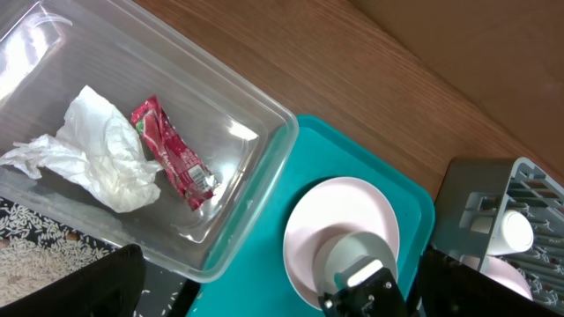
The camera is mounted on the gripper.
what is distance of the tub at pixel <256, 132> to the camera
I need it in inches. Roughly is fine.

15 in

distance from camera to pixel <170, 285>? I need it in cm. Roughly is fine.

34 cm

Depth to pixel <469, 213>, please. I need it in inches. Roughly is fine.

17 in

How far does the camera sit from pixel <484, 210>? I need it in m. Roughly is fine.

0.41 m

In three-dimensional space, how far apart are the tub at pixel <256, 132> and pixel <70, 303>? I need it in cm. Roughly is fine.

33 cm

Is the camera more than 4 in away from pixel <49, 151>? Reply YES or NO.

YES

